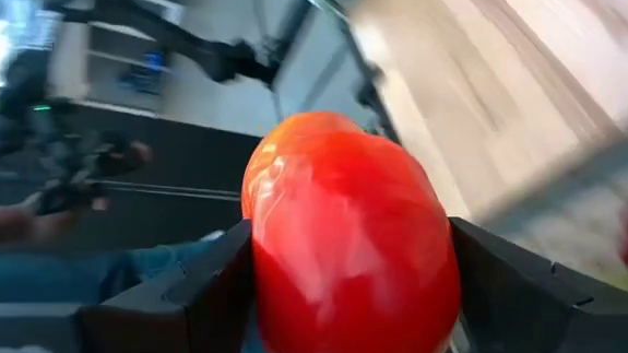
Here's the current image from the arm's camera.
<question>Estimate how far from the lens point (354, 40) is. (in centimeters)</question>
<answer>About 56.4 cm</answer>
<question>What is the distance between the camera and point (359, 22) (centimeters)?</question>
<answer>About 55.3 cm</answer>
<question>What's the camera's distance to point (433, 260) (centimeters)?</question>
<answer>About 7.8 cm</answer>
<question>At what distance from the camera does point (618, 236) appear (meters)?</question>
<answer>About 0.247 m</answer>
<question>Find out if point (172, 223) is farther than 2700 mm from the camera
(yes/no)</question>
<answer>No</answer>
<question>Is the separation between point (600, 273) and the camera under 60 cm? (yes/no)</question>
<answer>Yes</answer>
